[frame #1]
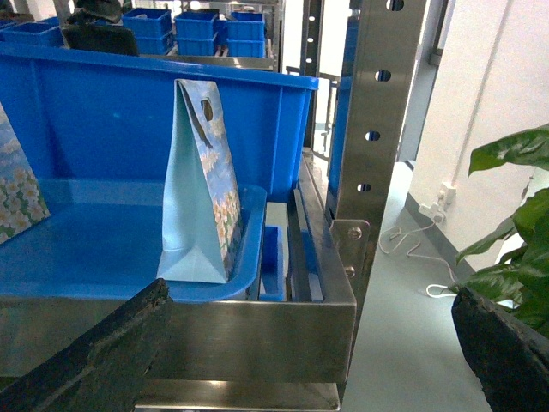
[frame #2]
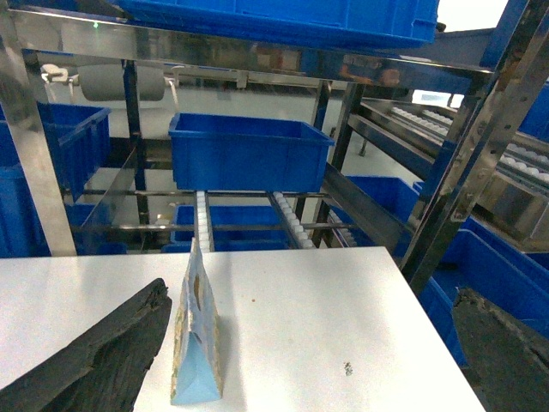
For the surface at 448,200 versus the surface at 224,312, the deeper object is the surface at 448,200.
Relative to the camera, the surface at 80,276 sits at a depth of 52 centimeters.
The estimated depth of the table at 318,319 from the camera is 51 centimeters.
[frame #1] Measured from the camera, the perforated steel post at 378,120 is 29 centimeters away.
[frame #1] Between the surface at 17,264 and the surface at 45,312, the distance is 11 centimeters.
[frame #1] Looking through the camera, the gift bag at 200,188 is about 26 centimeters away.
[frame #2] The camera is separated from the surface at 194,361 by 34 centimeters.
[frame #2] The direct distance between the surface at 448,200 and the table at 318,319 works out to 38 centimeters.
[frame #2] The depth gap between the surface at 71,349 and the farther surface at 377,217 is 82 centimeters.
